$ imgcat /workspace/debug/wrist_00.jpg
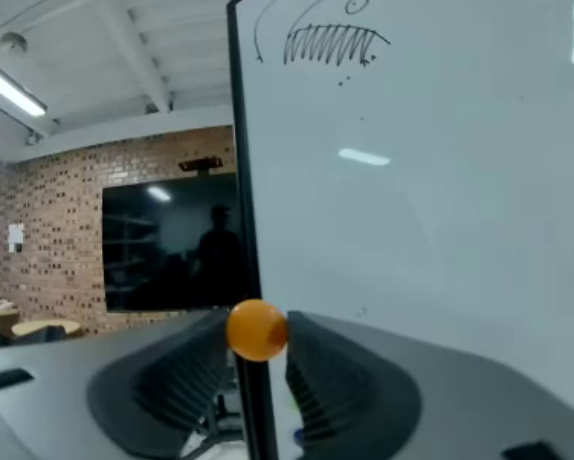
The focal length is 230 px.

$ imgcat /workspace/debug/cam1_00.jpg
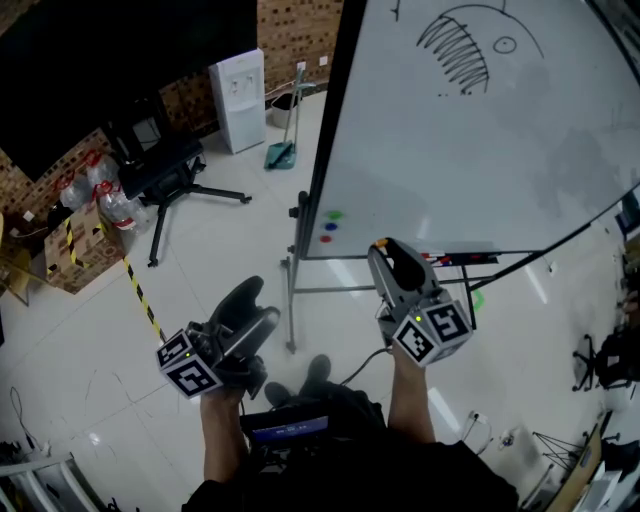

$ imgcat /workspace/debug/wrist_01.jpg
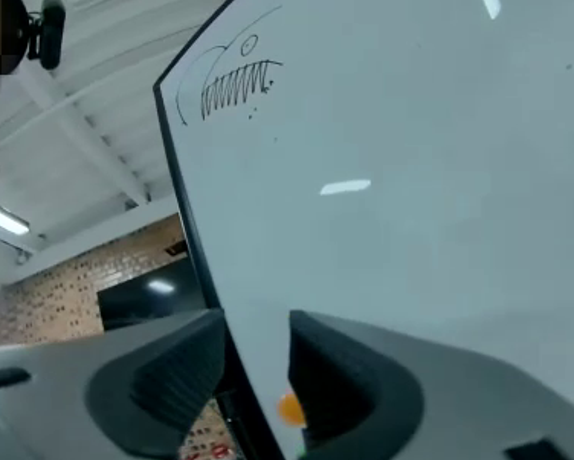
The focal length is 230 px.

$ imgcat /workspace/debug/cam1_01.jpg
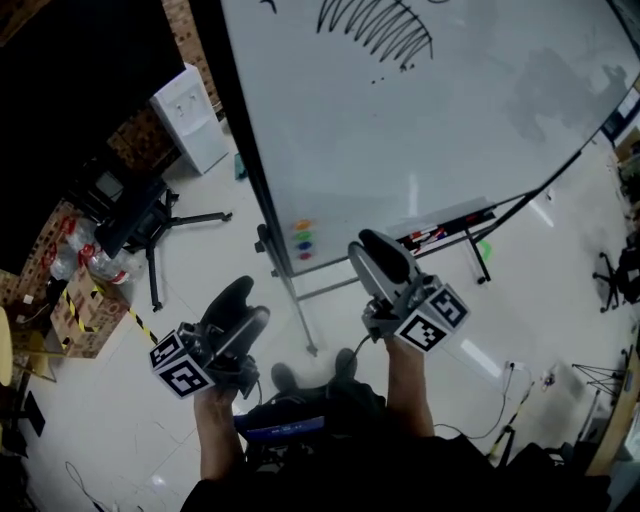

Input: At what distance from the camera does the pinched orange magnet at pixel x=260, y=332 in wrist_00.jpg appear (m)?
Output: 0.108 m from the camera.
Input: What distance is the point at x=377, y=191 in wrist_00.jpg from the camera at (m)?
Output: Roughly 0.204 m.
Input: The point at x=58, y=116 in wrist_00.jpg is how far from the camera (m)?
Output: The depth is 1.682 m.
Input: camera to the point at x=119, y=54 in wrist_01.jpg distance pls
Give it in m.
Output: Somewhere near 0.972 m.
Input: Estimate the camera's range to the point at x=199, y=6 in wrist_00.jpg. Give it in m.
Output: Around 1.057 m.
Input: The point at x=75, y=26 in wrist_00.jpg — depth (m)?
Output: Maybe 0.841 m.
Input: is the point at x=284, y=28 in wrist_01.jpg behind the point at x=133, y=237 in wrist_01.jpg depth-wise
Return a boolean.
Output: false
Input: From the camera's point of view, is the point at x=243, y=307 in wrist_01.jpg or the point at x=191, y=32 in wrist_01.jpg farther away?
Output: It would be the point at x=191, y=32 in wrist_01.jpg.
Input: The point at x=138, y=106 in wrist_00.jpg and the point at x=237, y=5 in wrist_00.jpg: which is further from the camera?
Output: I'd go with the point at x=138, y=106 in wrist_00.jpg.
